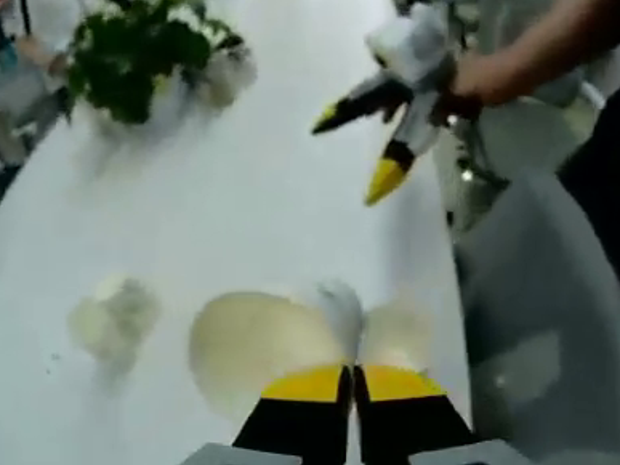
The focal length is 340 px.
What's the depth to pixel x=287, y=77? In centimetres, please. Approximately 73.4 cm.
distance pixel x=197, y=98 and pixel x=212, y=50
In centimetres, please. I get 17.2 cm.
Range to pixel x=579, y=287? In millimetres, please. Looks like 227 mm.
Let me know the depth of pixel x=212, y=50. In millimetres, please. Somewhere near 604 mm.
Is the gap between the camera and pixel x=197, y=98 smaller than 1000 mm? Yep.
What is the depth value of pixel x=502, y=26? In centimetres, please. It's 85.9 cm away.
